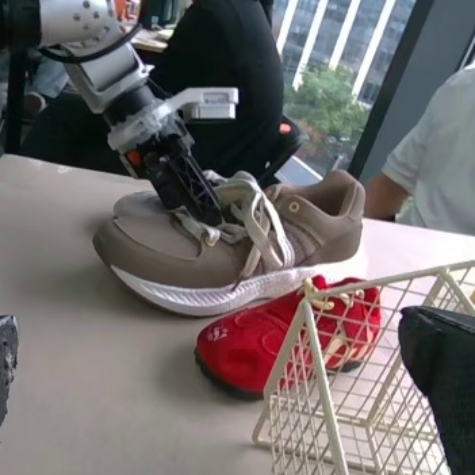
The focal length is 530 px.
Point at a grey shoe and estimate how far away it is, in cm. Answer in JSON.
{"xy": [188, 267], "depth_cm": 41.1}
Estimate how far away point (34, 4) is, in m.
0.377
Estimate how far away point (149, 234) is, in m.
0.421
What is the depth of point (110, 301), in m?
0.417
